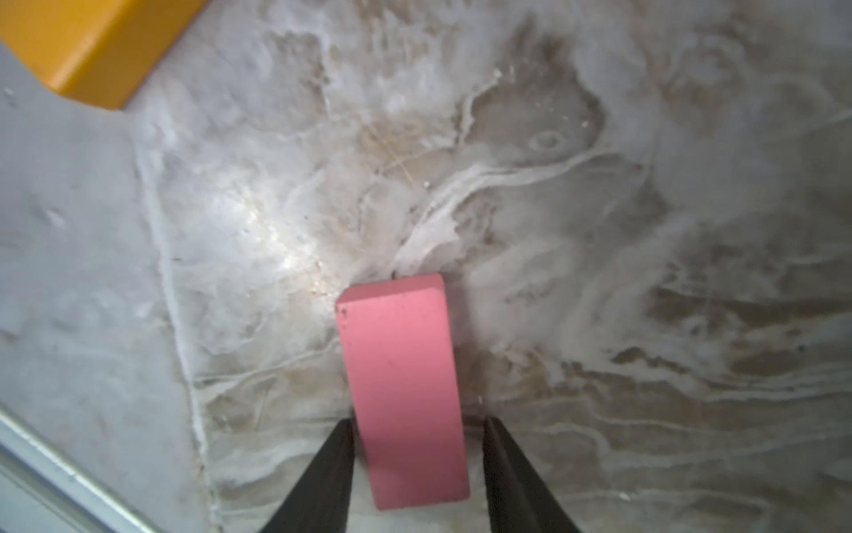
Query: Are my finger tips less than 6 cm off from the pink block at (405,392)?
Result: Yes
